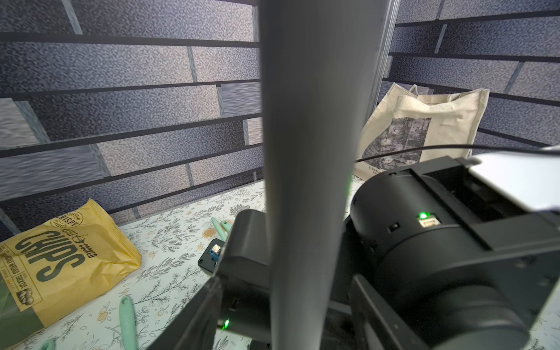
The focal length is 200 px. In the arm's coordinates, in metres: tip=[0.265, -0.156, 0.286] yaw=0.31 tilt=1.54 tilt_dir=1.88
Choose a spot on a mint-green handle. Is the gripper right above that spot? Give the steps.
Mint-green handle: at (125, 306)
Where the gripper would land: (283, 285)
Offset right in the image ≈ -0.266 m
Offset up in the image ≈ 0.130 m (measured parallel to the ground, though from here the point appears below the landing spot)
Image right, in the arm's axes = (cos(yaw), sin(yaw)) = (cos(0.31), sin(0.31)) = (0.952, 0.305)
Image up, in the arm's axes = (-sin(yaw), cos(yaw)) = (-0.305, 0.952)
Move = offset right × image right + offset up × image up = -0.266 × (0.952, 0.305) + 0.130 × (-0.305, 0.952) = (-0.293, 0.043) m
Goal = tip + move = (0.265, -0.156) + (-0.293, 0.043) = (-0.028, -0.113) m
Distance to move = √((-0.293)² + 0.043²) = 0.296 m
Lined up (within 0.02 m)? 0.296 ≥ 0.02, so no
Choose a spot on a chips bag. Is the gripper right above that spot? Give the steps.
Chips bag: at (65, 260)
Where the gripper would land: (283, 285)
Offset right in the image ≈ -0.363 m
Offset up in the image ≈ 0.164 m
Image right, in the arm's axes = (cos(yaw), sin(yaw)) = (cos(0.31), sin(0.31)) = (0.952, 0.305)
Image up, in the arm's axes = (-sin(yaw), cos(yaw)) = (-0.305, 0.952)
Move = offset right × image right + offset up × image up = -0.363 × (0.952, 0.305) + 0.164 × (-0.305, 0.952) = (-0.396, 0.045) m
Goal = tip + move = (0.265, -0.156) + (-0.396, 0.045) = (-0.131, -0.111) m
Distance to move = √((-0.396)² + 0.045²) = 0.399 m
Lined up (within 0.02 m)? 0.399 ≥ 0.02, so no
